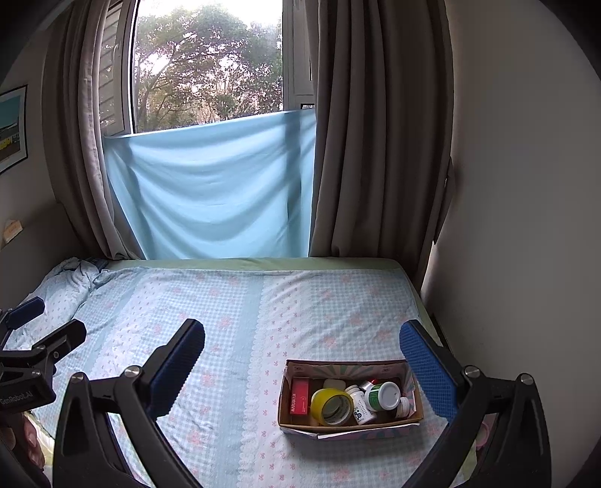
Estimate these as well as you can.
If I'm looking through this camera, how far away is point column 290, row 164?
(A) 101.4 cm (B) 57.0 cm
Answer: (A) 101.4 cm
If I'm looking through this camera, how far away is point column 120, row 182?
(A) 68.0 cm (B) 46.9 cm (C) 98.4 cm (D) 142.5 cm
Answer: (C) 98.4 cm
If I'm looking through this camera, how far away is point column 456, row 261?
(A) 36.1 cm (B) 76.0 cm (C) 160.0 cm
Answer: (B) 76.0 cm
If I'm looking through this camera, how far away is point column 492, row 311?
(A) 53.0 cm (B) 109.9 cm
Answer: (A) 53.0 cm
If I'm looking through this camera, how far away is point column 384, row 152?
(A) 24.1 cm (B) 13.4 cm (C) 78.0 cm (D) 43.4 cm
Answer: (C) 78.0 cm
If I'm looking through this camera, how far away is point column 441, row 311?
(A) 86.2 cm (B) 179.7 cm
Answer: (A) 86.2 cm
